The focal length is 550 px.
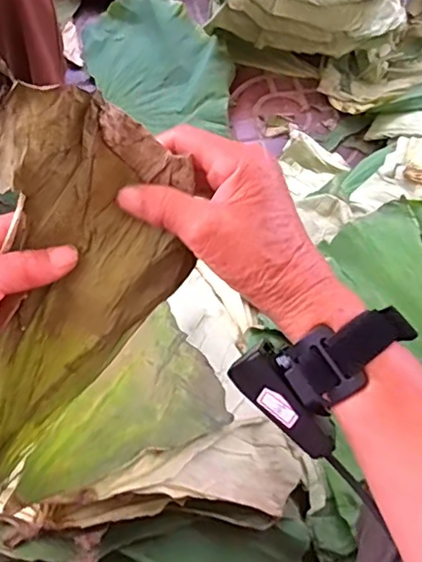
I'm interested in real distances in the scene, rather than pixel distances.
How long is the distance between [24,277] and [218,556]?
357mm

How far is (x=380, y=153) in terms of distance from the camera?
2.891 ft

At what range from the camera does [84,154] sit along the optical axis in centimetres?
29.5

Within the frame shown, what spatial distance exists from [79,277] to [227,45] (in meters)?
0.813

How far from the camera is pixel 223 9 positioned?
891 mm

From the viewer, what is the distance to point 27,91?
269 mm

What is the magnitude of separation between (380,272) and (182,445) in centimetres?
39.2

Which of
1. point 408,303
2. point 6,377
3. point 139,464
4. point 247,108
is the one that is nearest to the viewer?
point 6,377

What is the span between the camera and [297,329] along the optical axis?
30.3 centimetres

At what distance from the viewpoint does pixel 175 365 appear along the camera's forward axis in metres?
0.584

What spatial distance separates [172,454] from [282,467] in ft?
0.448

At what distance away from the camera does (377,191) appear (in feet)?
2.720

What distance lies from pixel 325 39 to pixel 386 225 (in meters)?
0.365

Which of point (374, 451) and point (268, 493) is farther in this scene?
point (268, 493)

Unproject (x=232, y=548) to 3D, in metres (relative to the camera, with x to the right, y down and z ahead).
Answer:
(0.018, 0.244, 0.542)

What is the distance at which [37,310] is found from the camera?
1.084 ft

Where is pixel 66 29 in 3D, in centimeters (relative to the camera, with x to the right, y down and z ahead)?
(-28.9, -50.5, 104.5)

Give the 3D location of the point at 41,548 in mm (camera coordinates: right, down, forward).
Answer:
(-147, 227, 492)

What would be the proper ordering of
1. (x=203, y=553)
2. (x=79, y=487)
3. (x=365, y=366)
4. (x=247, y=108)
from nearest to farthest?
(x=365, y=366), (x=79, y=487), (x=203, y=553), (x=247, y=108)

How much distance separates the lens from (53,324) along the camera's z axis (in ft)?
1.101

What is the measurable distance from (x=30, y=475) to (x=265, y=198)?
0.853ft

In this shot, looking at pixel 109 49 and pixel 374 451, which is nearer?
pixel 374 451
